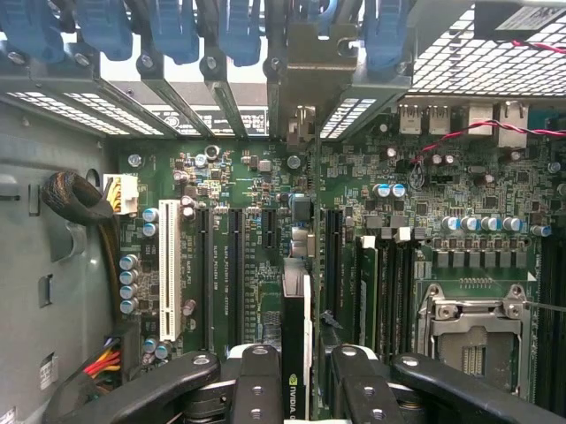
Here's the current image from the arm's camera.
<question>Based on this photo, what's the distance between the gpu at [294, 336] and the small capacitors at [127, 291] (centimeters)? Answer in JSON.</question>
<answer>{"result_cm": 13.5}</answer>
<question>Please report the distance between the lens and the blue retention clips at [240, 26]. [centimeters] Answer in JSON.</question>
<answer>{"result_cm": 9.5}</answer>
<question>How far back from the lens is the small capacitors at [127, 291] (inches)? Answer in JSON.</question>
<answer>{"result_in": 8.4}</answer>
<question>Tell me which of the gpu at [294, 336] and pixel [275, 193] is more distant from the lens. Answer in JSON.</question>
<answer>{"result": "pixel [275, 193]"}</answer>
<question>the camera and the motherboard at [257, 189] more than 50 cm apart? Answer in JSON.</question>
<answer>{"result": false}</answer>
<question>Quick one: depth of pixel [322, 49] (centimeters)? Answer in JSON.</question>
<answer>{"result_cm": 10.1}</answer>
